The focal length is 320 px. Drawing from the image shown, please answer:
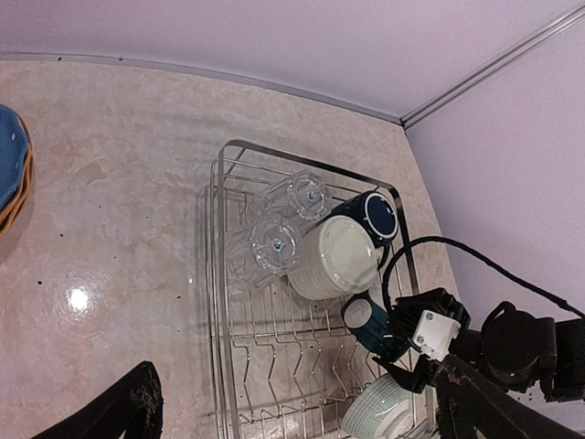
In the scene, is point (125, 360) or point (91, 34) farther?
point (91, 34)

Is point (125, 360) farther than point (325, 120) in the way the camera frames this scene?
No

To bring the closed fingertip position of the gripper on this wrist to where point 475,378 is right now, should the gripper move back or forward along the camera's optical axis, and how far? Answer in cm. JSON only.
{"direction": "back", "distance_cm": 2.1}

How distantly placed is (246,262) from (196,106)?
28.7 cm

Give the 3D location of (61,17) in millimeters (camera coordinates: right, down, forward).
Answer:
(-333, -291, 315)

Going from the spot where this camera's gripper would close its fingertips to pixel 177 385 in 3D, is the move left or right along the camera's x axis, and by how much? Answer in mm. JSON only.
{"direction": "left", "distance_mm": 134}

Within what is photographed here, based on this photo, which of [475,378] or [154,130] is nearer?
[475,378]

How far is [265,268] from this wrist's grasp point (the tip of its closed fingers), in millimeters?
224

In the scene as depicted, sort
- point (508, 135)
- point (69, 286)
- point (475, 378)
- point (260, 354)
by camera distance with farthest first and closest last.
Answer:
point (508, 135)
point (260, 354)
point (69, 286)
point (475, 378)

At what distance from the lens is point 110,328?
0.990 ft

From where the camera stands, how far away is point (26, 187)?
0.253 m

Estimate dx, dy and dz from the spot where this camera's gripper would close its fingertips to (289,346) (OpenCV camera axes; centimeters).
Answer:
(-0.7, 12.3, 33.0)

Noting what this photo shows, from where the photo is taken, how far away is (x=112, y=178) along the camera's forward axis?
360mm

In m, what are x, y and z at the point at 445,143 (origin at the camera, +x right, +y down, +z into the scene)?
(0.436, -0.221, 0.840)

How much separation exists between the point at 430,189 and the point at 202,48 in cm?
71.7

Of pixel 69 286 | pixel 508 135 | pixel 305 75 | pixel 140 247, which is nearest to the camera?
pixel 69 286

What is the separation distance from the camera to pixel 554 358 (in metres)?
0.192

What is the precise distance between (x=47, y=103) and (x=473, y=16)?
775 mm

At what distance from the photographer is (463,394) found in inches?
2.90

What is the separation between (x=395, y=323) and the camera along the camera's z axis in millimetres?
312

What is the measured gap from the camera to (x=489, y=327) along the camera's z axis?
0.796 ft

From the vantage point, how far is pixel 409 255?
0.481 metres

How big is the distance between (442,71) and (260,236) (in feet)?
2.244

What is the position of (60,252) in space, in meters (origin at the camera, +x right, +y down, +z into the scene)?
(-0.260, 0.036, 0.295)

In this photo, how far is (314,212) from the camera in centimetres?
38.4

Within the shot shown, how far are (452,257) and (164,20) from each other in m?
0.877

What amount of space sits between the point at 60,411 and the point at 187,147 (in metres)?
0.379
